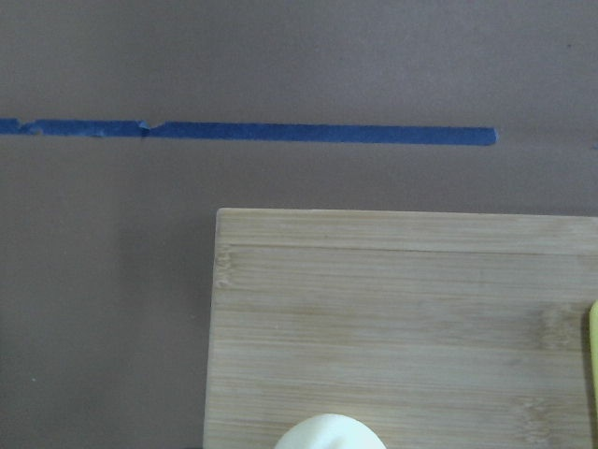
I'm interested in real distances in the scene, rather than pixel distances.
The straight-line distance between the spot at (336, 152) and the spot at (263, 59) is 0.07 m.
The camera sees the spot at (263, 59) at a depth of 0.25 m.
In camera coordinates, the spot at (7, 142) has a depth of 0.26 m.
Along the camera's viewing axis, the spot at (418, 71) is 0.24 m out.
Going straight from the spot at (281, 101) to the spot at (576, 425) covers 0.22 m.
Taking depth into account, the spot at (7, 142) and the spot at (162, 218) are 0.11 m apart.
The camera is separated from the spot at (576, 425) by 0.20 m.
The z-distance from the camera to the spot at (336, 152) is 0.24 m.
